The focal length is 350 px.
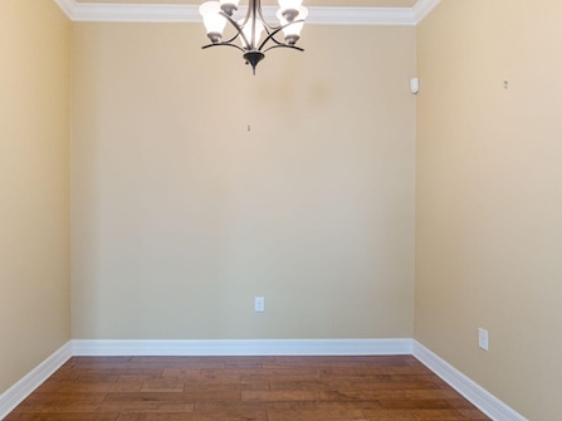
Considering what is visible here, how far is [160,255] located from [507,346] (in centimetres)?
246

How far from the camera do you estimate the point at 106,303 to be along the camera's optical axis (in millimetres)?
2848

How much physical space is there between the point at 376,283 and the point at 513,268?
1177 mm

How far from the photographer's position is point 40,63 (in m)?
2.36

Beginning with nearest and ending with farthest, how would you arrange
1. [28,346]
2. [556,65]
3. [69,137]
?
[556,65], [28,346], [69,137]

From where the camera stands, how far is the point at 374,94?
3.16 m

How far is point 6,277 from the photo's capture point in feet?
6.50

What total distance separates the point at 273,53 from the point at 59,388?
3054 millimetres

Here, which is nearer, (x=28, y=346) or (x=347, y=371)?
(x=28, y=346)

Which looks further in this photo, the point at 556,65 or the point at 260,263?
the point at 260,263

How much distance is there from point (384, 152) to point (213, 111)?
1508 mm

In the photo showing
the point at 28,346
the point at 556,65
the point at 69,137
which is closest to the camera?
the point at 556,65

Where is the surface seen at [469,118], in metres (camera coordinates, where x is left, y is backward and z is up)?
(-1.22, -2.51, 0.60)

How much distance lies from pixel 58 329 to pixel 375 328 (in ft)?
8.63

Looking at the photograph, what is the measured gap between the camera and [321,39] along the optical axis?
3092mm

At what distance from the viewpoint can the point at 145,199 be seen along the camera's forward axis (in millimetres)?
2898

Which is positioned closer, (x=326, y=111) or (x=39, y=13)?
(x=39, y=13)

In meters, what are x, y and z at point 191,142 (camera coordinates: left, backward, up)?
(0.77, -2.94, 0.57)

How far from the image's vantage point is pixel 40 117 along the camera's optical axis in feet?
7.76

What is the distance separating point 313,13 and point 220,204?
1.78 m

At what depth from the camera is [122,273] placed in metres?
2.87

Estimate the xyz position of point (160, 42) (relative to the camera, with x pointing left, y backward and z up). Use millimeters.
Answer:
(1027, -2904, 1415)

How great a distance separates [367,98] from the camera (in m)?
3.16
